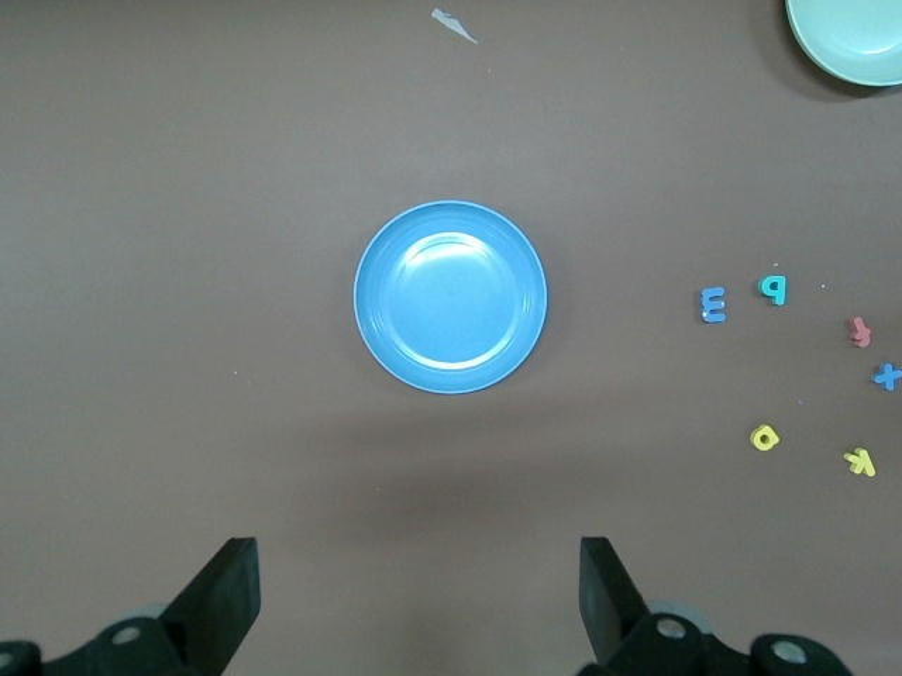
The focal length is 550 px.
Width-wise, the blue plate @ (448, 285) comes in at 196 mm.
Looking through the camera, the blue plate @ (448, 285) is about 574 mm away.
